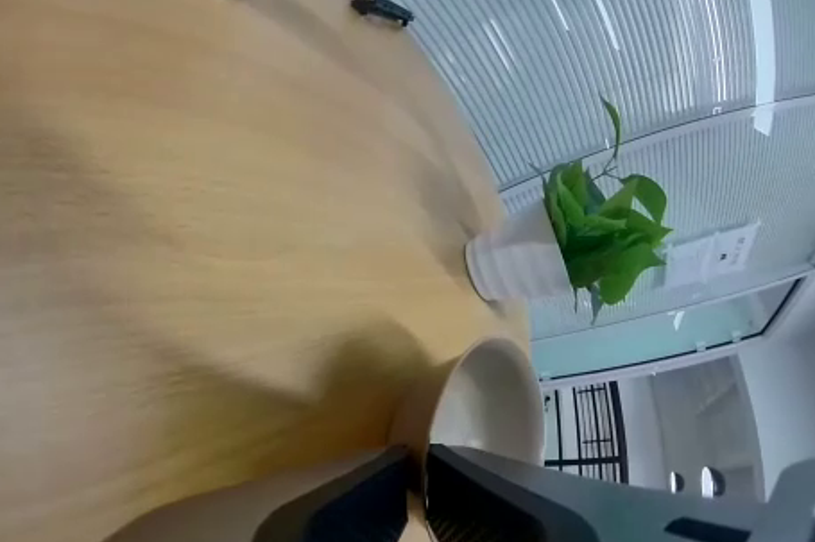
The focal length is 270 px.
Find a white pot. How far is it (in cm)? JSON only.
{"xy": [514, 260], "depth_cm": 25.3}
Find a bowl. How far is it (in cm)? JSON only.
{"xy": [479, 399], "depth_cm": 15.5}
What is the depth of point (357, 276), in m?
0.156
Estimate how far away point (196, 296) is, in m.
0.085
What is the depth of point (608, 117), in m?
0.567
